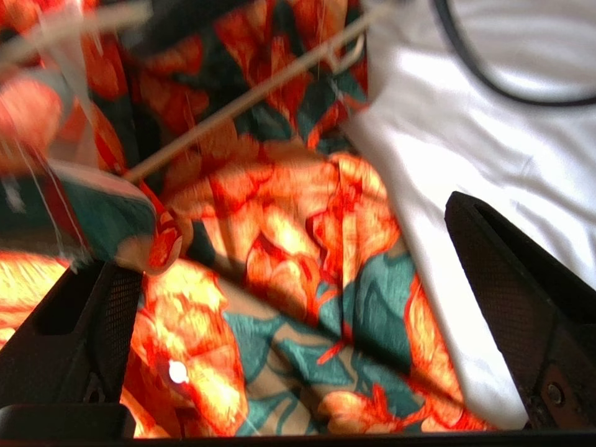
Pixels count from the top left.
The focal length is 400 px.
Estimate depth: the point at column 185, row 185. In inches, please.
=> around 11.9 inches
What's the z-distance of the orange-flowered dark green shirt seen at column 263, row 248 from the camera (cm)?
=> around 29.3 centimetres
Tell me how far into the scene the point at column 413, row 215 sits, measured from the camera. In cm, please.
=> around 31.2 centimetres
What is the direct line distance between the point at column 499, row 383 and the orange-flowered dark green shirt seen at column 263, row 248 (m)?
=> around 0.180 metres
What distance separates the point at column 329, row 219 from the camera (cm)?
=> around 29.8 centimetres
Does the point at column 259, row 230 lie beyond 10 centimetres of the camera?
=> yes
